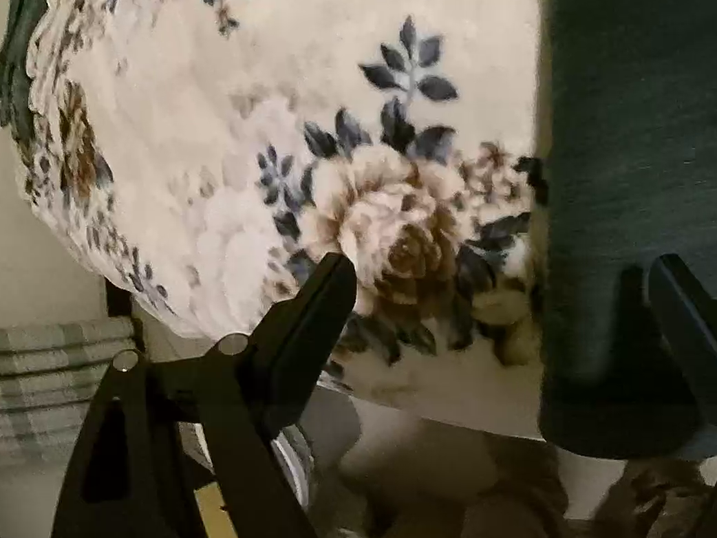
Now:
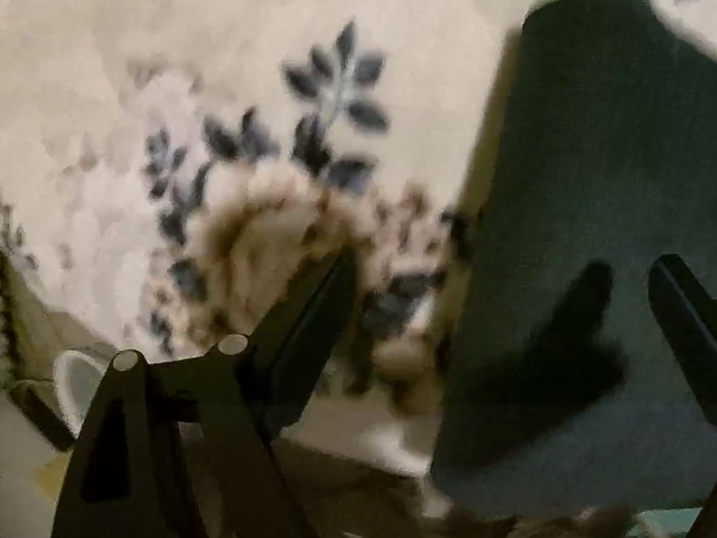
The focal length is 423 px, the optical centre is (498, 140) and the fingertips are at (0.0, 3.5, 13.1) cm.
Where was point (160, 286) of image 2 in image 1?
[279, 280]
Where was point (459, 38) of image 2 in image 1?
[499, 6]
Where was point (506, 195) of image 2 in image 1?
[562, 133]
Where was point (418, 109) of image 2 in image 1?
[478, 74]
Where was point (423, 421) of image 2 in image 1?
[526, 371]
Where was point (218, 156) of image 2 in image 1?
[320, 155]
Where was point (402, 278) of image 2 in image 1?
[491, 228]
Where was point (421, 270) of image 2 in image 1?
[507, 217]
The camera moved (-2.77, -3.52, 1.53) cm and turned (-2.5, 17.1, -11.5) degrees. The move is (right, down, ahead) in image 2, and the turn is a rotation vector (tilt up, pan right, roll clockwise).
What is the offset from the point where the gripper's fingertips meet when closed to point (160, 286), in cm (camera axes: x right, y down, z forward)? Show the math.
Same point in image 1: (279, 280)
Lens distortion: too large to triangulate
Depth by eye ≈ 16.2 cm
Right of the camera ≈ -18.1 cm
Down from the camera ≈ 7.8 cm
Offset = (right, down, depth) - fingertips = (-18.1, 7.8, 16.2) - (0.0, 3.5, 13.1) = (-18.1, 4.3, 3.1) cm
Between the fingers? no
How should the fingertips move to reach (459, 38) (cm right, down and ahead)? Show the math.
Same point in image 1: (499, 6)
Lens distortion: small
Corrected for the turn = (499, 6) rotated by (2.5, -17.1, 11.5) degrees = (400, -30)
Parallax in y = -30 - 38 = -68 px
Pixels from centre = -30 - 140 = -170 px
Depth = (focal length × move down - pixels from centre × move ahead) / parallax = (423 × (-3.52) - (-170) × 1.53) / (-68) = (-1488.96 - (-260.1)) / (-68) = -1228.86 / (-68) = 18.1 cm
Right of the camera = (x - centre x) × depth / focal length = (459 - 498) × 18.1 / 423 = -1.7 cm
Down from the camera = (y - centre y) × depth / focal length = (38 - 140) × 18.1 / 423 = -4.4 cm
Offset = (right, down, depth) - fingertips = (-1.7, -4.4, 18.1) - (0.0, 3.5, 13.1) = (-1.7, -7.9, 5.0) cm
Between the fingers? no
